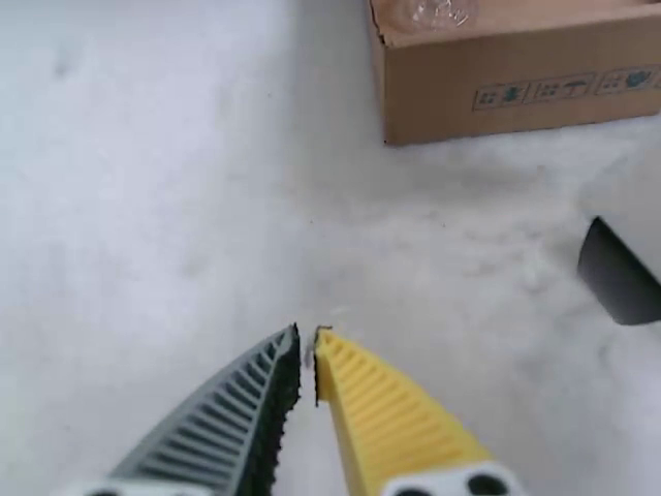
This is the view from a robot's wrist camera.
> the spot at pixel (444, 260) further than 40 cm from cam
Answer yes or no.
No
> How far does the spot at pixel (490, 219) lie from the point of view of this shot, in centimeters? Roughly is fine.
I'd say 18 cm.
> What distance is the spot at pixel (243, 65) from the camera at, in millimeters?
Depth: 221 mm.
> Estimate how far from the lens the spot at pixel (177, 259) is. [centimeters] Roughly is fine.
Looks like 19 cm.
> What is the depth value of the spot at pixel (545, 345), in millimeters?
165 mm from the camera.
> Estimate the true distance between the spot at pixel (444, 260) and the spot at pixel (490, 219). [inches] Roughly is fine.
I get 1 in.
